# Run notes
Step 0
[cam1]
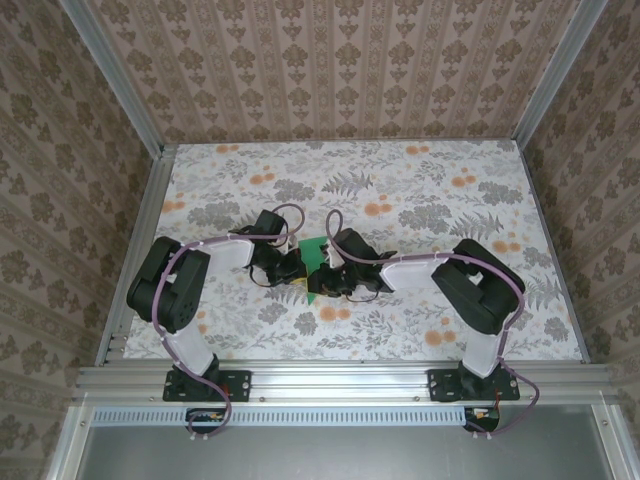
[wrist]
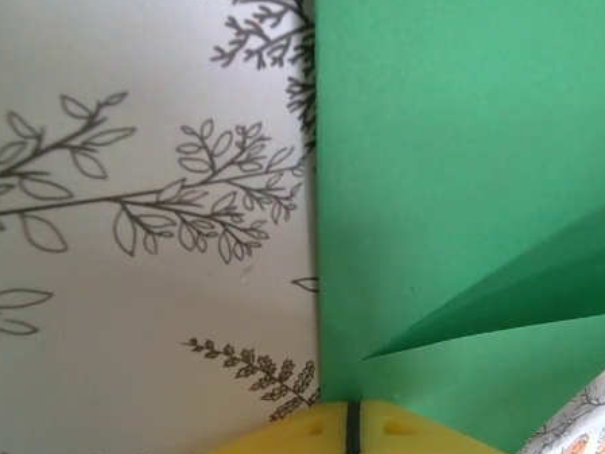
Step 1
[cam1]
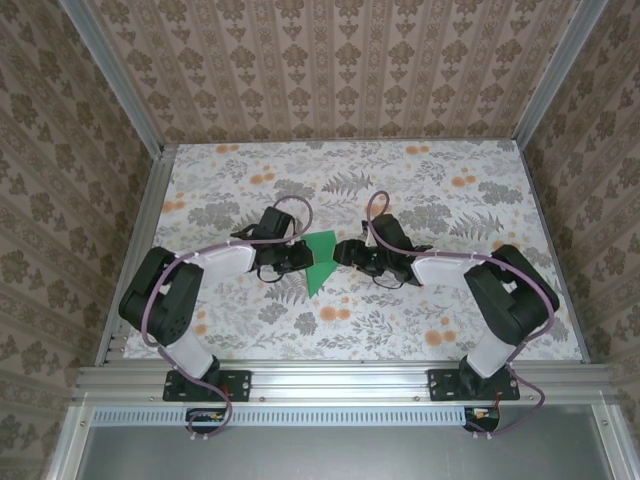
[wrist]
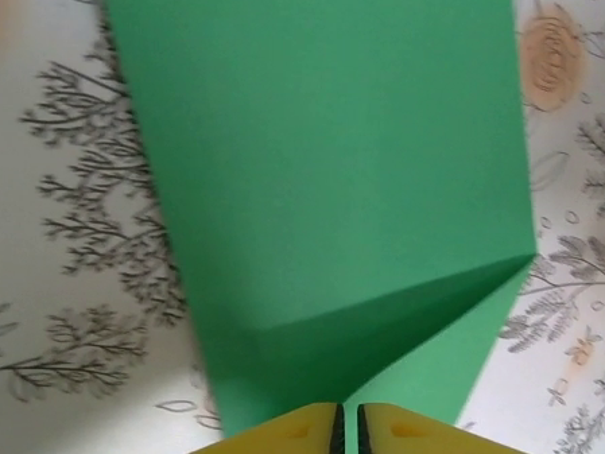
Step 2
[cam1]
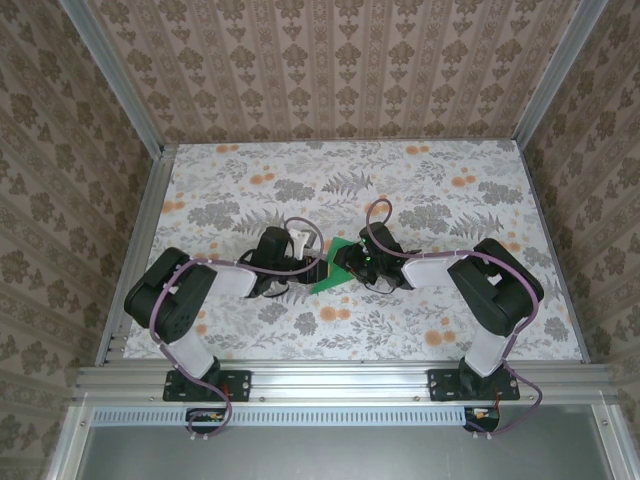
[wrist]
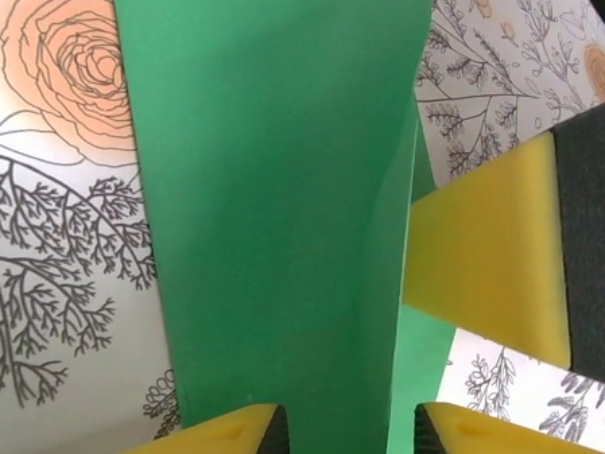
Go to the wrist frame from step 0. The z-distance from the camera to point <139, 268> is 0.06 metres.
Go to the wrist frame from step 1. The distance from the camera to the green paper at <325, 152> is 0.11 metres.
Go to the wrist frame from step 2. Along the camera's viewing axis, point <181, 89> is 0.12 metres out.
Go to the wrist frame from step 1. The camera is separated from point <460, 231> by 0.13 metres.
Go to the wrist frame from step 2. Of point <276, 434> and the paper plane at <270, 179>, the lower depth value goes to point <276, 434>.
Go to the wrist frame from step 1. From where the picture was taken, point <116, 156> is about 0.10 metres away.
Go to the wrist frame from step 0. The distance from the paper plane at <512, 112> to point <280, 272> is 0.05 metres.
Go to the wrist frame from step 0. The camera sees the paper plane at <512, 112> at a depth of 0.08 metres.
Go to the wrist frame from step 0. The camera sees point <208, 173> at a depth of 0.06 metres.
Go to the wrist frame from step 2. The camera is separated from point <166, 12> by 0.12 metres.
